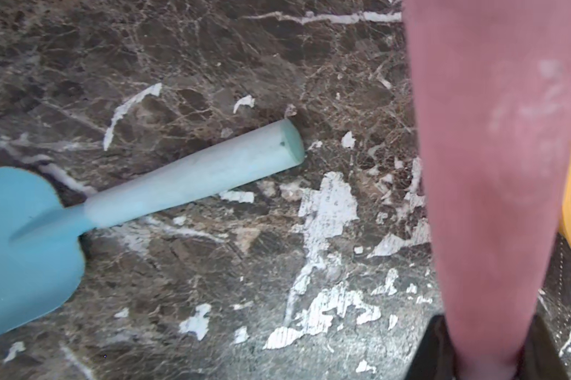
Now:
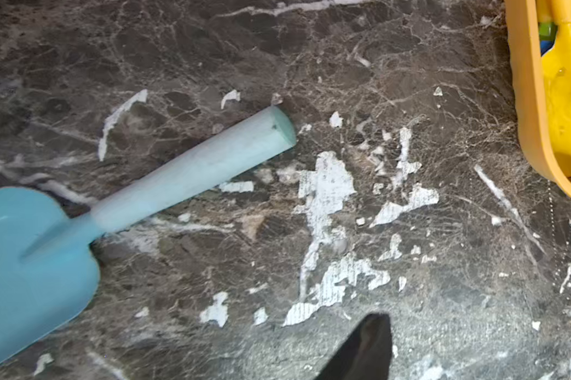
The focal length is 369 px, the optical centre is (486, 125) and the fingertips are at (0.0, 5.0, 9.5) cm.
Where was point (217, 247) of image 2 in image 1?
[207, 256]
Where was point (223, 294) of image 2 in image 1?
[206, 306]
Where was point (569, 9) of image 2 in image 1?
out of view
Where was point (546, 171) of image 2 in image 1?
[561, 227]
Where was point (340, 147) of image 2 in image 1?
[349, 170]
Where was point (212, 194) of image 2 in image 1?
[211, 201]
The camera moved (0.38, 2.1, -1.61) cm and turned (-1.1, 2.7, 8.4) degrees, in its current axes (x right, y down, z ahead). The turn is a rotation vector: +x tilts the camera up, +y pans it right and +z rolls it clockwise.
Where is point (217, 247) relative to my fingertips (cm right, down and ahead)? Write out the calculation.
Same point in image 1: (207, 256)
Lens distortion: small
Without the rotation = (207, 256) rotated by (1.1, -2.7, -8.4) degrees = (204, 294)
Shift in y = 294 - 247 = 47 px
Pixels from centre = 294 - 125 = 169 px
Depth = (focal length * move down - pixels from centre * move ahead) / shift = (369 * 2.1 - 169 * (-1.61)) / 47 = (774.9 - (-272.09)) / 47 = 1046.99 / 47 = 22.3 cm
Right of the camera ≈ -16.3 cm
Down from the camera ≈ 6.9 cm
From the fingertips = (right, down, depth) - fingertips = (-16.3, 6.9, 22.3) - (0.0, 5.0, 9.5) = (-16.3, 1.9, 12.8) cm
Between the fingers? no
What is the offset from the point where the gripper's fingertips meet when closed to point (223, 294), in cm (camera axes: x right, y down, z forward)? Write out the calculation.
Same point in image 1: (206, 306)
Lens distortion: small
Without the rotation = (206, 306) rotated by (1.1, -2.7, -8.4) degrees = (211, 345)
Shift in y = 345 - 294 = 51 px
Pixels from centre = 345 - 125 = 220 px
Depth = (focal length * move down - pixels from centre * move ahead) / shift = (369 * 2.1 - 220 * (-1.61)) / 51 = (774.9 - (-354.2)) / 51 = 1129.1 / 51 = 22.1 cm
Right of the camera ≈ -15.7 cm
Down from the camera ≈ 9.6 cm
From the fingertips = (right, down, depth) - fingertips = (-15.7, 9.6, 22.1) - (0.0, 5.0, 9.5) = (-15.7, 4.6, 12.6) cm
Between the fingers? no
